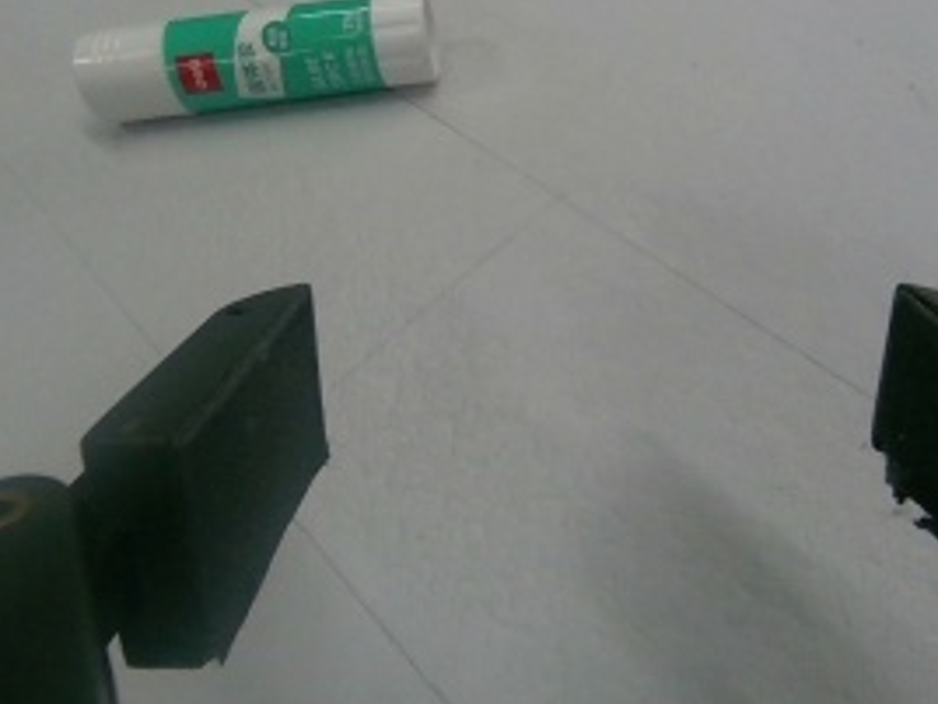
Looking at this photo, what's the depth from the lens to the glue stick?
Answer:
~7.9 inches.
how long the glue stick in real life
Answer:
~3.9 inches.
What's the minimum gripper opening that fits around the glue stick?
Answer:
~0.9 inches.
